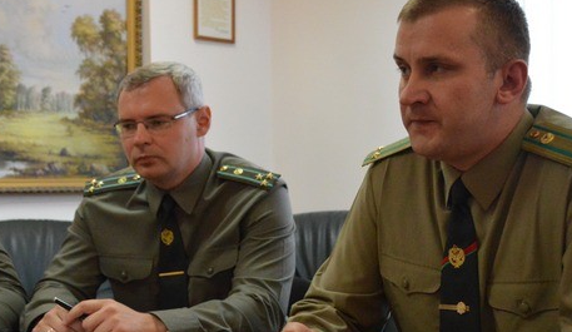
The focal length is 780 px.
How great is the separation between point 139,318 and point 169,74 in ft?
3.04

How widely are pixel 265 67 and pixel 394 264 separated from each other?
318 cm

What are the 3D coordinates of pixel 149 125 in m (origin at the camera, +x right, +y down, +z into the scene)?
(-0.42, -0.12, 2.41)

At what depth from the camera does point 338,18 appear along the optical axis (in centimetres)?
450

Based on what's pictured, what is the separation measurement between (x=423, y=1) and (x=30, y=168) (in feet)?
8.74

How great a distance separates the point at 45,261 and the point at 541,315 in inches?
95.8

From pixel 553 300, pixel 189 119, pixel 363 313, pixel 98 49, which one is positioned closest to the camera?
pixel 553 300

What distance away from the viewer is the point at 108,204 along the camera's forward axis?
2.51 metres

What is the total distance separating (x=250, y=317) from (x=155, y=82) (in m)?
0.83

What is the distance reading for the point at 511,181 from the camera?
65.5 inches

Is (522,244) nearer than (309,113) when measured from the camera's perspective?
Yes

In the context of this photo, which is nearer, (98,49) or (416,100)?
(416,100)

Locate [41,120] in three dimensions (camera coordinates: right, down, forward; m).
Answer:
(-1.23, -0.23, 3.88)

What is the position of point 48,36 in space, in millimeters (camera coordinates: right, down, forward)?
(-1202, -654, 3912)

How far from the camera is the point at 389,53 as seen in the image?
14.2ft

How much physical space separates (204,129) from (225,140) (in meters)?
2.04

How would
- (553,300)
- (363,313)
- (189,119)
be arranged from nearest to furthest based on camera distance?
(553,300) < (363,313) < (189,119)

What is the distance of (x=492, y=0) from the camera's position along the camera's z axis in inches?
65.6

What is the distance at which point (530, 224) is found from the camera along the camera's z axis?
1.60 metres

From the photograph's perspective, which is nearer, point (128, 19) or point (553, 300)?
point (553, 300)

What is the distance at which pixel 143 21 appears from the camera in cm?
428

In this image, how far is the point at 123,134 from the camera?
2.45 metres

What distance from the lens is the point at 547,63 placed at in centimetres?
354
